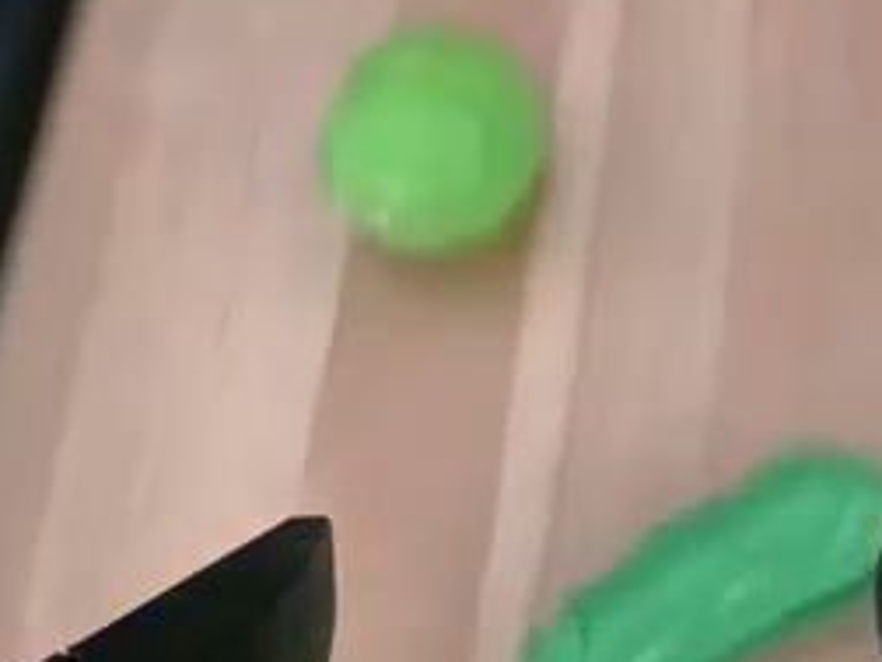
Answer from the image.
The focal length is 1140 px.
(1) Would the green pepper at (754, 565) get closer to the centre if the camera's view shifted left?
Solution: No
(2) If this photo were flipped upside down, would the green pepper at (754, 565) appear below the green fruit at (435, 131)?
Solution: No
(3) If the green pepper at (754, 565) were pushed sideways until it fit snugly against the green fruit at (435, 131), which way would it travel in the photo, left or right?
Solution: Left
